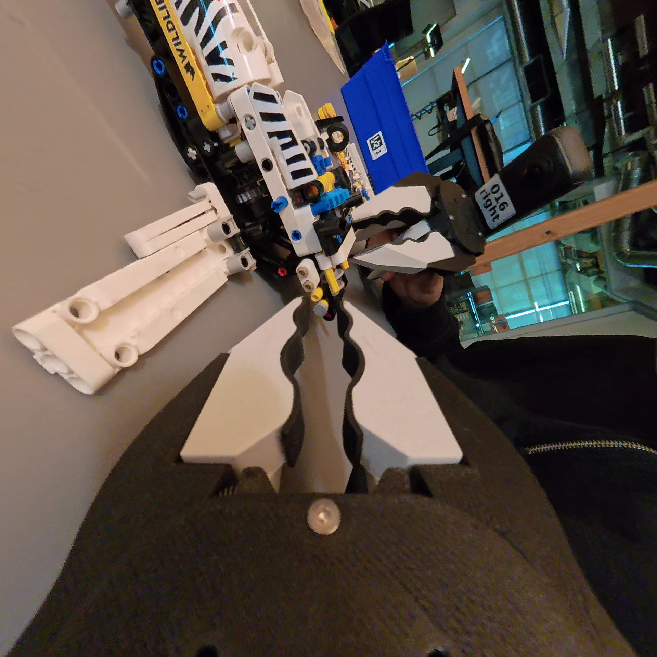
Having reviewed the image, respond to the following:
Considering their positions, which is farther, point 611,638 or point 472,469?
point 472,469

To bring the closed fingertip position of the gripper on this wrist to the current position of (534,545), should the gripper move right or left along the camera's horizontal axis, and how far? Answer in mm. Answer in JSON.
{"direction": "right", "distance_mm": 37}

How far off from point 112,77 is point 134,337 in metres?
0.12

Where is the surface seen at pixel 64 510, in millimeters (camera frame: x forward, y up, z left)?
(69, -46, 67)

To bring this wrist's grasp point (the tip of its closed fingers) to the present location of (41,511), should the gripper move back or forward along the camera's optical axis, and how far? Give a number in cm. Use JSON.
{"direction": "back", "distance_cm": 8.6}

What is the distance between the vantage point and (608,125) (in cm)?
332.8

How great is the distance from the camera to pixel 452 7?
4.29 metres

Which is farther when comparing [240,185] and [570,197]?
[570,197]

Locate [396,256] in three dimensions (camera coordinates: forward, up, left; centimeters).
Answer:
(20.4, 5.3, -5.0)

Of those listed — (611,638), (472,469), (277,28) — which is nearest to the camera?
(611,638)

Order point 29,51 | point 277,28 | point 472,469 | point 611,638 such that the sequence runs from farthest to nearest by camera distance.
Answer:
point 277,28 > point 29,51 > point 472,469 > point 611,638

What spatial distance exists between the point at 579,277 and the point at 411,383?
21.062ft

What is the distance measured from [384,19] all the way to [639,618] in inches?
108.77

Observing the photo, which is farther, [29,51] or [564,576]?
[29,51]

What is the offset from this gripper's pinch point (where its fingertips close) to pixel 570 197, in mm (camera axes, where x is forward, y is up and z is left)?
(3779, 1853, -3448)

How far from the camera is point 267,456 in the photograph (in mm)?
67

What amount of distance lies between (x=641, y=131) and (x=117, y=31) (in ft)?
15.76

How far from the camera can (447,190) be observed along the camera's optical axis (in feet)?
0.82

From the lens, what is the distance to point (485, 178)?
60.33 inches

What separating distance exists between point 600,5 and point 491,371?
524.1 centimetres

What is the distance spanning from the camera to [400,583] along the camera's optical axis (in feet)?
0.14

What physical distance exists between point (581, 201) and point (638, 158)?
4.167 ft

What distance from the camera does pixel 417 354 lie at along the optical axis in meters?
0.40

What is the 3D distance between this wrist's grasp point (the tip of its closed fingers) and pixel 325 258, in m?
0.02

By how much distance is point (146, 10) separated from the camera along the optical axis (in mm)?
111

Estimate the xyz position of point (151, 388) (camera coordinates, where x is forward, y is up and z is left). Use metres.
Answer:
(0.095, -0.021, 0.061)

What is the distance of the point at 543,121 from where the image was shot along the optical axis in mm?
4642
